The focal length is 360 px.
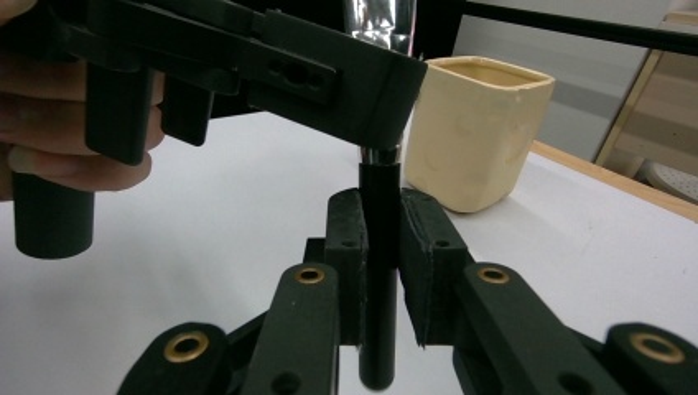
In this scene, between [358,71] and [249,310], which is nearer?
[358,71]

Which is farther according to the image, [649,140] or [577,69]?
[577,69]

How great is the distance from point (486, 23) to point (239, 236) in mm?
1578

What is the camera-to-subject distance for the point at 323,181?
1.083ft

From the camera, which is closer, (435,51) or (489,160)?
(489,160)

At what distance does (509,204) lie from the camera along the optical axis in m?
0.321

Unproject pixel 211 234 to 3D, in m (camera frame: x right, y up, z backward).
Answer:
(-0.097, -0.027, -0.255)

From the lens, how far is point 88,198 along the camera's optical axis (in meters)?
0.156

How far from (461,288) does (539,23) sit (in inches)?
49.76

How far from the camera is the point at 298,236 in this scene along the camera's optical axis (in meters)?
0.261

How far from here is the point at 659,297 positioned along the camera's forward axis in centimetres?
23.9

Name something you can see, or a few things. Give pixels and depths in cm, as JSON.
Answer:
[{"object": "black handle", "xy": [379, 303], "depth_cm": 8.9}, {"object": "cup", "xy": [473, 130], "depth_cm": 25.4}]

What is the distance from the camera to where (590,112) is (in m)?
1.288

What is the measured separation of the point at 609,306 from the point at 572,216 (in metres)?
0.106

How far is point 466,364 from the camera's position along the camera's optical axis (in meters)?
0.069

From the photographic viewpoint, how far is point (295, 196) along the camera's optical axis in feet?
1.002

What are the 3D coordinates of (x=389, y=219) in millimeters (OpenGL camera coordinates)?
(10, -6, -88)

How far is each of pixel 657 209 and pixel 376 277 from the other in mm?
376
